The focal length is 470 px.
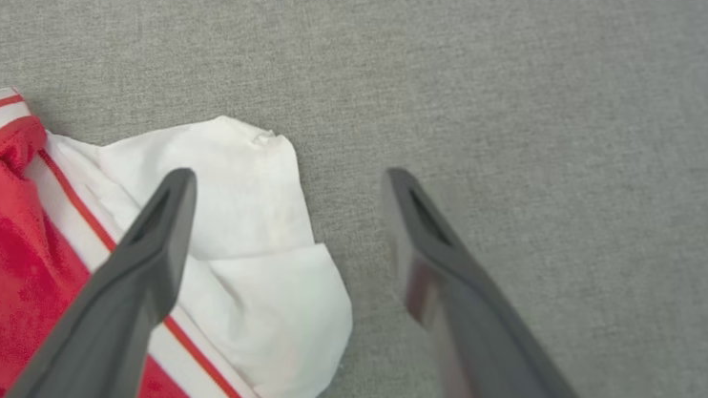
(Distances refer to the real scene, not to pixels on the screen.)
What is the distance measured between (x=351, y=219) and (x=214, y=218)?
0.056 m

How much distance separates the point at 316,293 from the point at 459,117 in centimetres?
9.6

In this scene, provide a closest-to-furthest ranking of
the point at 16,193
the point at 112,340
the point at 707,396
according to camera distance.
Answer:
the point at 112,340
the point at 16,193
the point at 707,396

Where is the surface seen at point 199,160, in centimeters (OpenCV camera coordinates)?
(-6.4, -1.6, 18.6)

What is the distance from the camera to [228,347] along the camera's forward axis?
172 mm

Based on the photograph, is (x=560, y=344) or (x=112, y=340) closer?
(x=112, y=340)

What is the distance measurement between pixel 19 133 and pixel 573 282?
0.739 ft

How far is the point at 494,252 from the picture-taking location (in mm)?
197

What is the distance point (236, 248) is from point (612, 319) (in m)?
0.146

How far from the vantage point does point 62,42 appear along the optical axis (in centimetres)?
19.9

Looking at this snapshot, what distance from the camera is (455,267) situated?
85 millimetres

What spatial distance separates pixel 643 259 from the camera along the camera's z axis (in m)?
0.200

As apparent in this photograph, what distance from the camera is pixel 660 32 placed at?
22.6 centimetres

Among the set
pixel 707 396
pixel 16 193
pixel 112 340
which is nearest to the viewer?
pixel 112 340

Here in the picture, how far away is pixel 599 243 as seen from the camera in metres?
0.200

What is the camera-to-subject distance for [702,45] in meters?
0.226

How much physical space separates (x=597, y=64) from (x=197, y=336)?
8.08 inches

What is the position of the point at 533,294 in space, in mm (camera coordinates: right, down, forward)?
(68, 36, 195)

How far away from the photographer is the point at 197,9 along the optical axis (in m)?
0.208

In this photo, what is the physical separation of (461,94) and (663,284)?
0.107m

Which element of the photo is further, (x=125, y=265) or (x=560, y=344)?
(x=560, y=344)

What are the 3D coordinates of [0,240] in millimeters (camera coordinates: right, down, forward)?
(-127, 16, 152)

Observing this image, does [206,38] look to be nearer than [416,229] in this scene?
No
